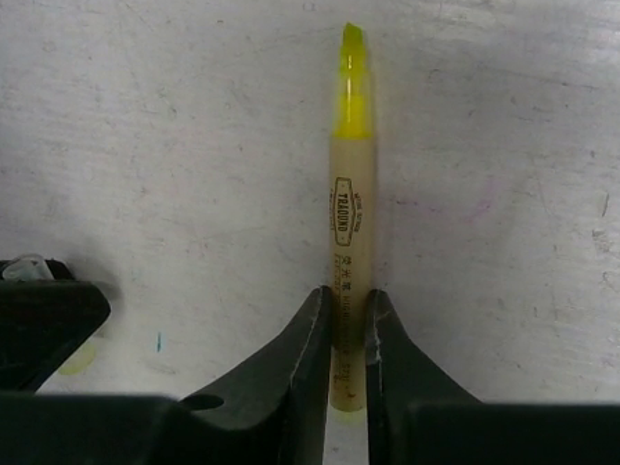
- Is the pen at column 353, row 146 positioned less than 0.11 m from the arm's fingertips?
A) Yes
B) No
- A) Yes
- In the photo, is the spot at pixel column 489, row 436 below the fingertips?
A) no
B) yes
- B) yes
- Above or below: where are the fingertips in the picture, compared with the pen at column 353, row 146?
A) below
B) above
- A) below
